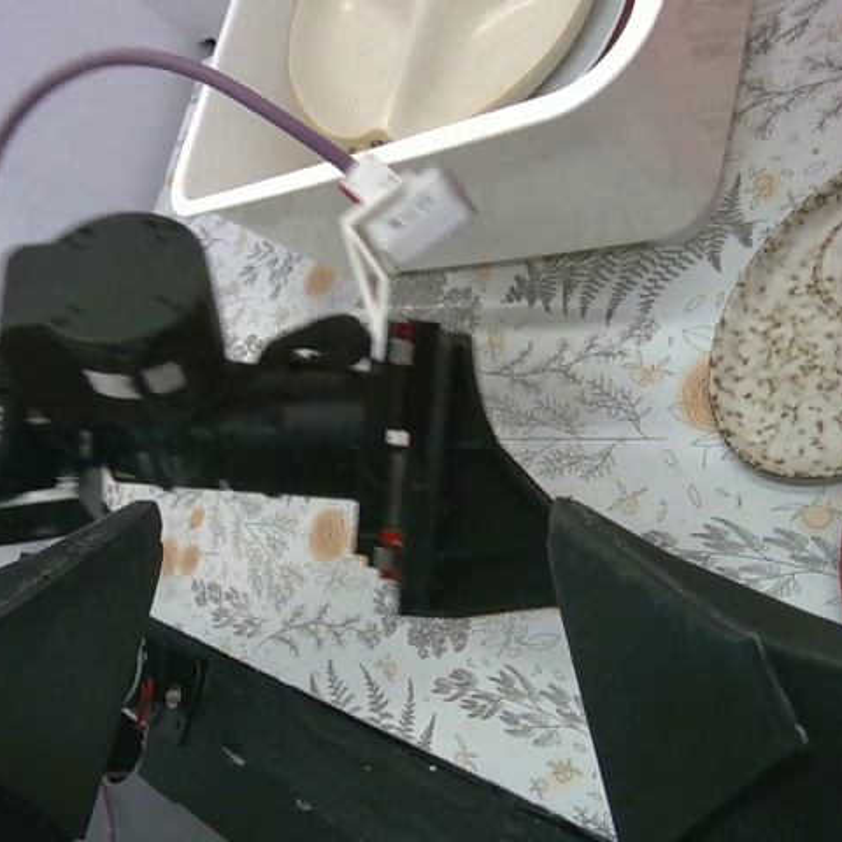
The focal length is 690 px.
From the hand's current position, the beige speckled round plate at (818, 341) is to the right.
